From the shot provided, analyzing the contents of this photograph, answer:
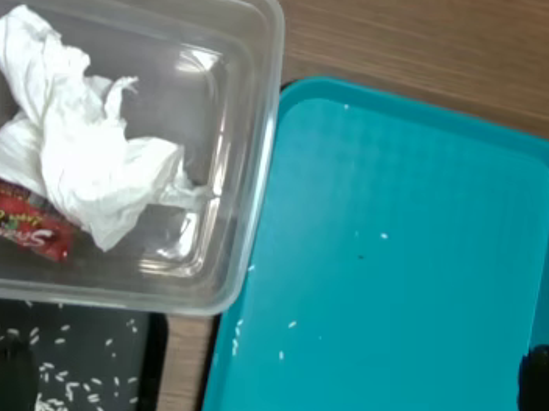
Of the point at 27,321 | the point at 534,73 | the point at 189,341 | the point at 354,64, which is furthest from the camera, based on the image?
the point at 534,73

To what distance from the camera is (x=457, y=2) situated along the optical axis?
431mm

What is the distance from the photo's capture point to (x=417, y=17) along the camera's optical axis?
42.1 cm

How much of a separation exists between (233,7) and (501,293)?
0.335 m

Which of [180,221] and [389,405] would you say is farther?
[389,405]

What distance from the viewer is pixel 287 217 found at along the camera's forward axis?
393 millimetres

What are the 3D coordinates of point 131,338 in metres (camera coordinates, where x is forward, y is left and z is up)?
(0.365, 0.101, -0.095)

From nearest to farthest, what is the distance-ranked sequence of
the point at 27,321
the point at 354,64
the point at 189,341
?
the point at 27,321, the point at 189,341, the point at 354,64

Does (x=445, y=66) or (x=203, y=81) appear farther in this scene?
(x=445, y=66)

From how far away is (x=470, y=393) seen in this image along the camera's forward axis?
0.441 metres

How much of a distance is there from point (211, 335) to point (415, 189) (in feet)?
0.663

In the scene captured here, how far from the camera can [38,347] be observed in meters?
0.349

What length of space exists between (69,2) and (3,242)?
16.7 cm

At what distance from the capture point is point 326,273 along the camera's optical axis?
40.2cm

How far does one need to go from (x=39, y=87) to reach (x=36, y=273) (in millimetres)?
118

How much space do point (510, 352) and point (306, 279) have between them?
0.207 metres

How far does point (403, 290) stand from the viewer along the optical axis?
1.379 ft

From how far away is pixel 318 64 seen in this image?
0.399 meters

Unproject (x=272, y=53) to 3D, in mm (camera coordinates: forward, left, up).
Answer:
(282, 1, 85)

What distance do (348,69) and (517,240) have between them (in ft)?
0.709

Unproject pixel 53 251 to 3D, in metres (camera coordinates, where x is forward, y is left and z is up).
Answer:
(0.302, 0.131, -0.027)

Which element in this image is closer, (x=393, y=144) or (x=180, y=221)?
(x=180, y=221)

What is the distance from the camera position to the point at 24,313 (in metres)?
0.346
